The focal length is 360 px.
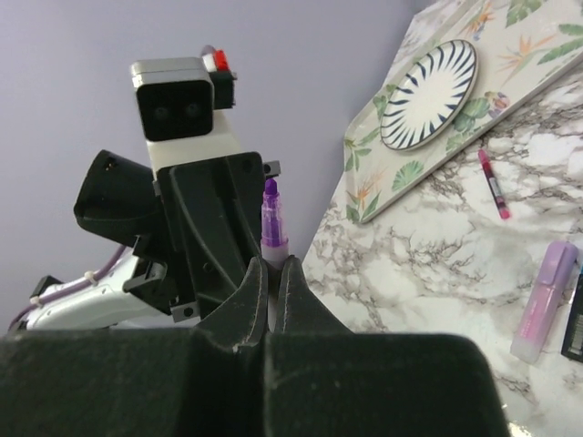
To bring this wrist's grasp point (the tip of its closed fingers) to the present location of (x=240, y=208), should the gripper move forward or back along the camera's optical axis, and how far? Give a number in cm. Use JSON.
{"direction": "forward", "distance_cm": 4.9}

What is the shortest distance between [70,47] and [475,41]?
0.69 metres

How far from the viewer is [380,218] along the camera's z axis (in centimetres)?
62.5

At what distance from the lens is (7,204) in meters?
0.64

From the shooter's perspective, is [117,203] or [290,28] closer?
[117,203]

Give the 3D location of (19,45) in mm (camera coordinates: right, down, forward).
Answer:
(-469, -298, 605)

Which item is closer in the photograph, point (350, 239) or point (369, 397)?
point (369, 397)

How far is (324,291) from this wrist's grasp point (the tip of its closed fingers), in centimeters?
55.8

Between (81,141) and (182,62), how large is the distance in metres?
0.57

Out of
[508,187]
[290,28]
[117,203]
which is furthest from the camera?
[290,28]

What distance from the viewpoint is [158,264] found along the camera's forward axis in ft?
1.00

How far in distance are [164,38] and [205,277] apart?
63.6cm

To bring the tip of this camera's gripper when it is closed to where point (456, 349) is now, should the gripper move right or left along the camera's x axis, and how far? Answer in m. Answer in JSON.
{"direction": "right", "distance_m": 0.021}

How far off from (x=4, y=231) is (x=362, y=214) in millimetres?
653

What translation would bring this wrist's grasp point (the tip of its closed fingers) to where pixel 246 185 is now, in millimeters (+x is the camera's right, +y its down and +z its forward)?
(-21, -40, 55)

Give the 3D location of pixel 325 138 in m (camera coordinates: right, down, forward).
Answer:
(0.073, -0.187, 0.821)

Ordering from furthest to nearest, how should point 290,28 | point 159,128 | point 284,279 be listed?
point 290,28 > point 159,128 > point 284,279

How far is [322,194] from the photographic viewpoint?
2.759 feet

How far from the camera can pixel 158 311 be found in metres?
0.35

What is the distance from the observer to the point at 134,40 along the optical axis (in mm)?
661

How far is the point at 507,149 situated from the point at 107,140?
2.182 ft

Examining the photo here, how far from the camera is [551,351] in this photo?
12.62 inches

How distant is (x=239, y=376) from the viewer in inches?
1.93

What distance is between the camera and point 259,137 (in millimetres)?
770

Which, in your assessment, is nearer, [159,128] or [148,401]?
[148,401]

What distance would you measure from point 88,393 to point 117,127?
2.442 feet

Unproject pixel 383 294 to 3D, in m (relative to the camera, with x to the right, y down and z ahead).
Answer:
(0.137, 0.113, 0.544)
